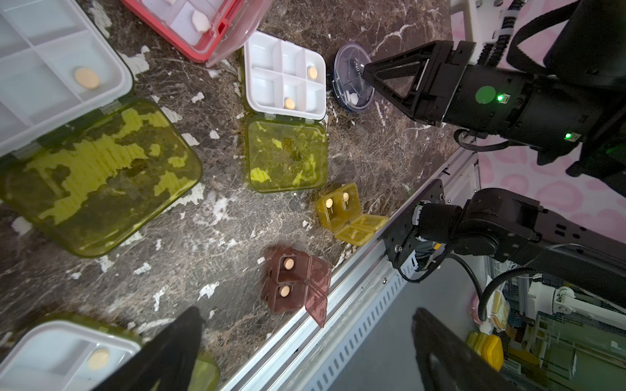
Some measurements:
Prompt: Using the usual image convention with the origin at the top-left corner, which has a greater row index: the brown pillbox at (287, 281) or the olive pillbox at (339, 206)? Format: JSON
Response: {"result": "the brown pillbox"}

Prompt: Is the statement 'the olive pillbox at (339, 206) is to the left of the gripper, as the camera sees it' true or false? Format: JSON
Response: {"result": "false"}

